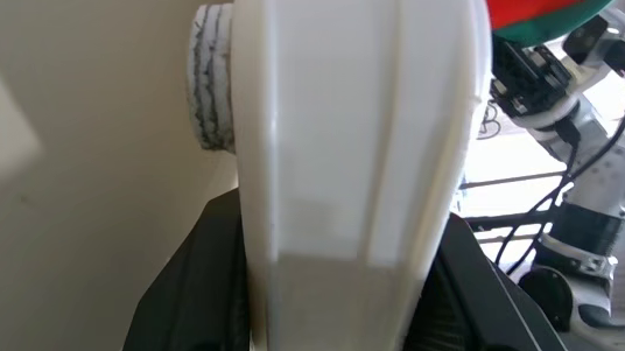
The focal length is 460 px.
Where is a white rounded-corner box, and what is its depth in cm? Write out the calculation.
Pixel: (345, 81)
Edge pixels: (203, 144), (468, 144)
Span in the image = 468 - 203 = 265 px
Physical span ~ 3.6 cm
Depth = focal length * physical span / span in the image = 460 * 3.6 / 265 = 6.2 cm
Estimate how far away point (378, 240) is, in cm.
6.1
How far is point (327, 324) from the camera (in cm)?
7.1
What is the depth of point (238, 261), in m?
0.068
